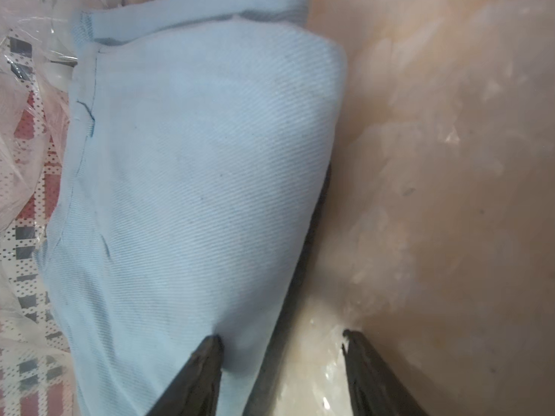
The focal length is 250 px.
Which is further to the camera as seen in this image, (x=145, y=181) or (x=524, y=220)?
(x=145, y=181)

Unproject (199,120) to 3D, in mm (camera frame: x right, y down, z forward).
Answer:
(-29, -30, 93)

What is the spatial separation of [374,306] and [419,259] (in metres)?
0.023

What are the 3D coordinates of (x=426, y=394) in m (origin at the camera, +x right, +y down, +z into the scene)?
(0.048, 0.057, 0.081)

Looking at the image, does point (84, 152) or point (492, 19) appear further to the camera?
point (84, 152)

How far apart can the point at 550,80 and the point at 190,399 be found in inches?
4.65

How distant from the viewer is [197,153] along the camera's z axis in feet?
0.307

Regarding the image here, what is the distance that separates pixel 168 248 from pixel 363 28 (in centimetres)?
10.8

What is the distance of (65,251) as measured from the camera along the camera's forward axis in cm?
20.2

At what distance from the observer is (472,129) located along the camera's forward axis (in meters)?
0.073

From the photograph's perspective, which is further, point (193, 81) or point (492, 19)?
point (193, 81)

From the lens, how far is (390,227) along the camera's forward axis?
0.286 ft

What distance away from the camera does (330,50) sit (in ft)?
0.228

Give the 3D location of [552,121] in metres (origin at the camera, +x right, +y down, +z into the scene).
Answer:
(0.068, -0.020, 0.062)

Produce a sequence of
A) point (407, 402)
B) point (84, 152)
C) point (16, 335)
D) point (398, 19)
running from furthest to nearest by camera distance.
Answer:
point (16, 335)
point (84, 152)
point (398, 19)
point (407, 402)

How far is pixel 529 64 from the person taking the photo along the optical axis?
6.5cm

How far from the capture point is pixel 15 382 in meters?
0.442

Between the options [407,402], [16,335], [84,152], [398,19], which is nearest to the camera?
[407,402]

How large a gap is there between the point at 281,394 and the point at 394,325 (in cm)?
6.9

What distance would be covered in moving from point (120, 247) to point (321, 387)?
11.8cm

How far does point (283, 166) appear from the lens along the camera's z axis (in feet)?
0.245

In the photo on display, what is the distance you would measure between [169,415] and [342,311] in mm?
66

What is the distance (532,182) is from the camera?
0.064 m
